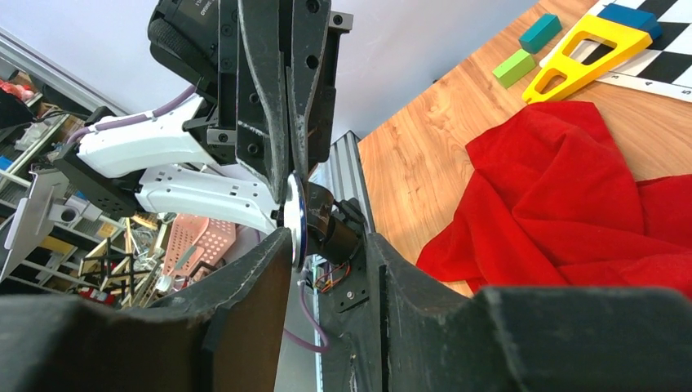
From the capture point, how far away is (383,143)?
668mm

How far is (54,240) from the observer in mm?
3946

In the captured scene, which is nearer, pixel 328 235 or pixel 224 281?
pixel 224 281

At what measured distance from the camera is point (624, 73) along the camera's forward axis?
40.0 cm

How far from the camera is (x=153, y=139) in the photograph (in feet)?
1.22

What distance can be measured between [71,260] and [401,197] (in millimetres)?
4924

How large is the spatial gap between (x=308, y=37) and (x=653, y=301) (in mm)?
189

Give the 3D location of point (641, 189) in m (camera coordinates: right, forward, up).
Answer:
(0.267, 0.308, 0.004)

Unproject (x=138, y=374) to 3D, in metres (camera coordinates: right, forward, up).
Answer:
(-0.027, 0.046, -0.024)

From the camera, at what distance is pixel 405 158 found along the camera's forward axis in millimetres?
598

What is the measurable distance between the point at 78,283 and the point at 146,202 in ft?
15.86

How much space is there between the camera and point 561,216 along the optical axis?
0.33 metres

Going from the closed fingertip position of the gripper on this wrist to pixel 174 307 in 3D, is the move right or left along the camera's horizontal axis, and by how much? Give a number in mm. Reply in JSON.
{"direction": "left", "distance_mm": 26}

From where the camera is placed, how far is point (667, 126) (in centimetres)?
34.2

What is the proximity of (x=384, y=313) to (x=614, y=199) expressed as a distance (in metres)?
0.32

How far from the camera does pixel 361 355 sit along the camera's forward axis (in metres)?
0.44

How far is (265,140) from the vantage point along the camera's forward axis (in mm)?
208

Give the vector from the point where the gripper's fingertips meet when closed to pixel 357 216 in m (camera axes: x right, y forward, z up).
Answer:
(0.032, 0.440, -0.019)

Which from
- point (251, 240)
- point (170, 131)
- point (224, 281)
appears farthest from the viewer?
point (251, 240)

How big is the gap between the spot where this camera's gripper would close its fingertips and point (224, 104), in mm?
125

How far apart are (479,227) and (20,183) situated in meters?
4.78

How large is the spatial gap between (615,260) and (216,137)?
321mm

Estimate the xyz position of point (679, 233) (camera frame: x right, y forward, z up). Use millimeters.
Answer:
(268, 276, -32)

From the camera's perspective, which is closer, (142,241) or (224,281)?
(224,281)

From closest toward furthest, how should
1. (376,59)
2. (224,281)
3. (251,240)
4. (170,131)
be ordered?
(224,281) < (170,131) < (376,59) < (251,240)

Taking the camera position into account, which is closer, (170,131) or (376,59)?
(170,131)

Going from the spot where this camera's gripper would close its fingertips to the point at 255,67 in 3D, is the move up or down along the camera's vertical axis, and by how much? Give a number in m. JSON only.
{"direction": "up", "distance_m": 0.083}
